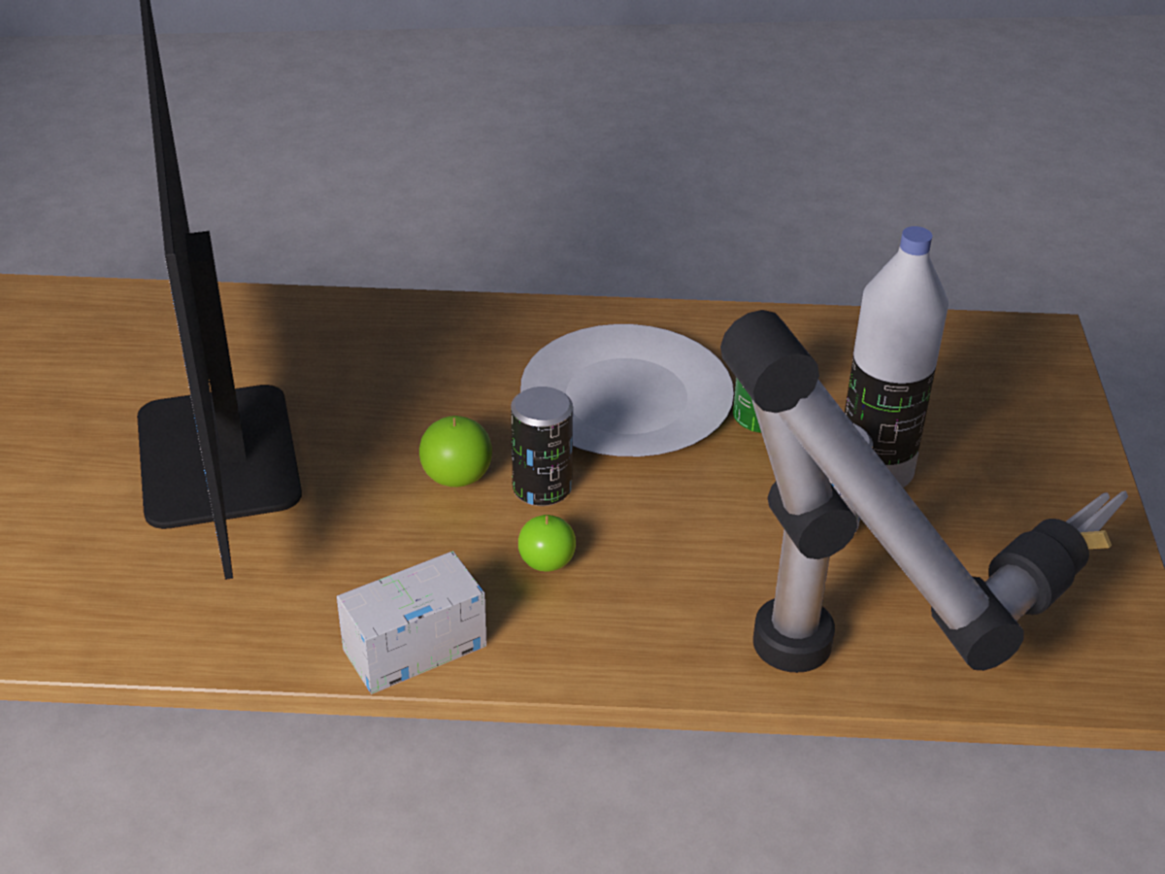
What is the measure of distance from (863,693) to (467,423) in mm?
515

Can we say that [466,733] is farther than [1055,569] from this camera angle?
Yes

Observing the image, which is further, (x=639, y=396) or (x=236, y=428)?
(x=639, y=396)

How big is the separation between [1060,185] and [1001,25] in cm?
85.3

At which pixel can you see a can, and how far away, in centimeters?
(542, 446), 166.0 centimeters

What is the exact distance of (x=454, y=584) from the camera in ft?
4.987

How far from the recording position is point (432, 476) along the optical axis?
171.6 cm

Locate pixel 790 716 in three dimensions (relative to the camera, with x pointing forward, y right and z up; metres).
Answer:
(1.502, 0.200, -0.268)

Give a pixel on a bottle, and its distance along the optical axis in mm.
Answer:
(898, 353), 1624 mm

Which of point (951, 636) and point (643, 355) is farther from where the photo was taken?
point (643, 355)

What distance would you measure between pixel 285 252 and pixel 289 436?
5.619 ft

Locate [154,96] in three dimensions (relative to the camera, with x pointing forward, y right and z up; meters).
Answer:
(1.457, -0.398, 0.317)

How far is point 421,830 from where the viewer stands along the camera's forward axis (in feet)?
7.474

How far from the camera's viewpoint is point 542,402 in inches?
65.57

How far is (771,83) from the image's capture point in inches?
160.03

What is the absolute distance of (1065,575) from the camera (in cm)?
149.5

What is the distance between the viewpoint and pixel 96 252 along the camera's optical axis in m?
3.413

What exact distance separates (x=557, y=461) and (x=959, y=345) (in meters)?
0.589

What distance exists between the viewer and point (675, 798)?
2329 mm
